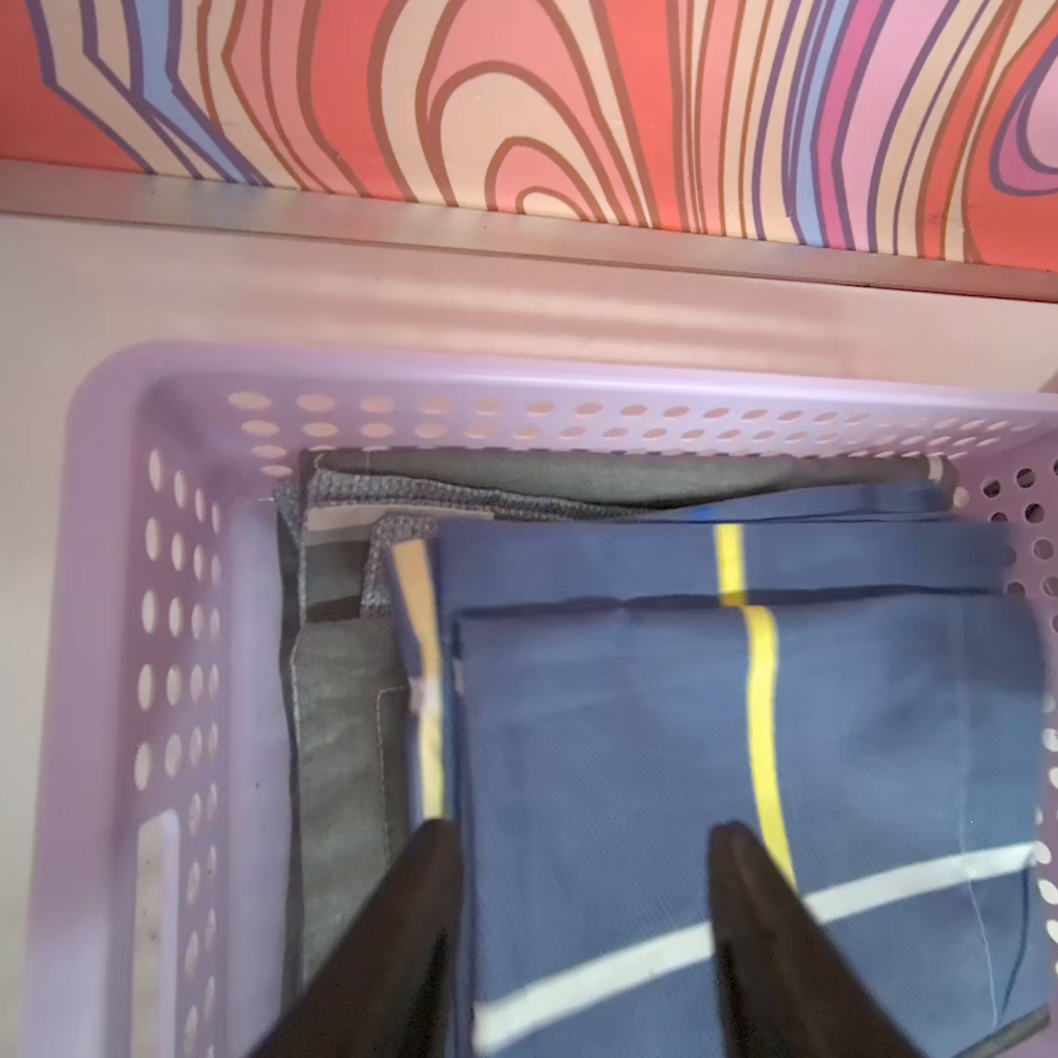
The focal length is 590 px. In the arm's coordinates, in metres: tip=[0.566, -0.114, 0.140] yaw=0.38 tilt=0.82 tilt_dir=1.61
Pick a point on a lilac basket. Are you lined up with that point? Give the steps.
Lilac basket: pixel (165, 809)
Spot straight below the gripper: (488, 795)
Error right in the picture ≈ -0.074 m
Error up in the picture ≈ 0.001 m
Picture right, in the arm's axes = (cos(yaw), sin(yaw)) = (cos(0.38), sin(0.38)) = (0.929, 0.371)
Picture up, in the arm's axes = (-sin(yaw), cos(yaw)) = (-0.371, 0.929)
Move = error right × picture right + error up × picture up = -0.074 × (0.929, 0.371) + 0.001 × (-0.371, 0.929) = (-0.069, -0.027) m
Goal = tip + move = (0.566, -0.114) + (-0.069, -0.027) = (0.497, -0.141) m
Length of the move = √((-0.069)² + (-0.027)²) = 0.074 m
Lined up (within 0.02 m)? 0.074 ≥ 0.02, so no
